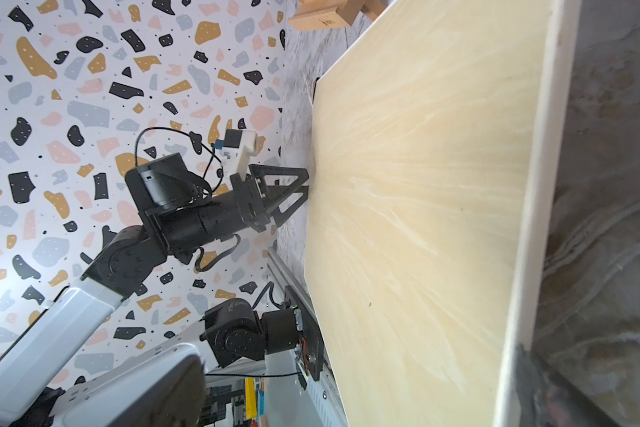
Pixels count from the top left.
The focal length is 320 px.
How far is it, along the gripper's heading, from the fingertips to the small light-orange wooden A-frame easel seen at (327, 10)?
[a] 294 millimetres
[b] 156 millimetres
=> a
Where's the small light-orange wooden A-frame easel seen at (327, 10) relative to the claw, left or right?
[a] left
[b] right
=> a
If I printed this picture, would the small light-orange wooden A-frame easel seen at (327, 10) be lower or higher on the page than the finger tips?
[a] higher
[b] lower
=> a
